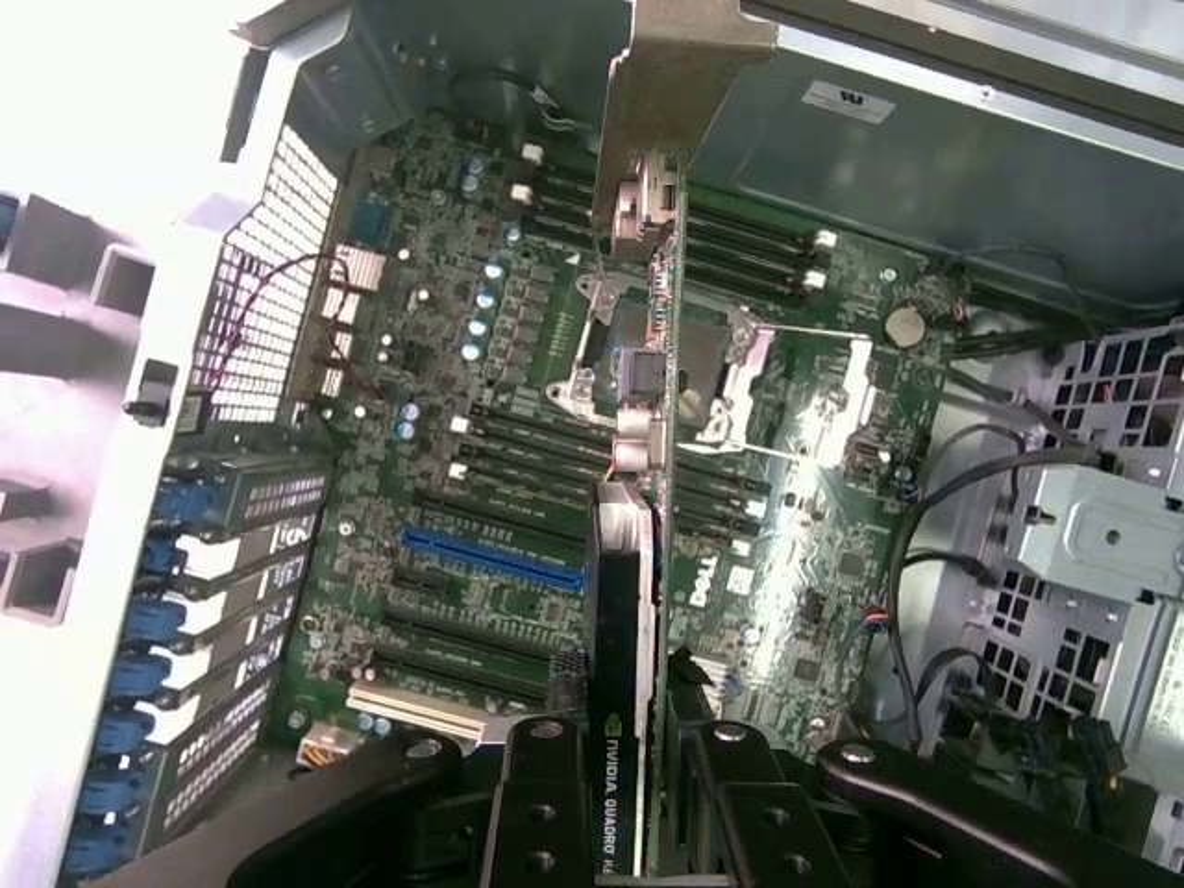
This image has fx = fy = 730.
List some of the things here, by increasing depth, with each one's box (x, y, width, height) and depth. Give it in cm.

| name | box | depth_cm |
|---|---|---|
| black cable | [871, 648, 126, 79] | 35.4 |
| black RAM slot | [481, 422, 129, 50] | 36.0 |
| black RAM slot | [457, 438, 146, 52] | 36.1 |
| black RAM slot | [690, 204, 115, 42] | 36.2 |
| black RAM slot | [686, 237, 111, 46] | 36.3 |
| black RAM slot | [684, 253, 115, 50] | 36.3 |
| black cable | [945, 366, 141, 80] | 36.4 |
| black RAM slot | [413, 490, 173, 59] | 36.4 |
| black RAM slot | [466, 462, 120, 49] | 36.4 |
| green computer motherboard | [274, 117, 686, 638] | 36.4 |
| black RAM slot | [470, 405, 142, 41] | 36.4 |
| black RAM slot | [374, 646, 172, 61] | 36.4 |
| black RAM slot | [383, 605, 168, 57] | 36.4 |
| black cable | [884, 448, 217, 301] | 36.5 |
| black cable | [905, 549, 88, 34] | 38.5 |

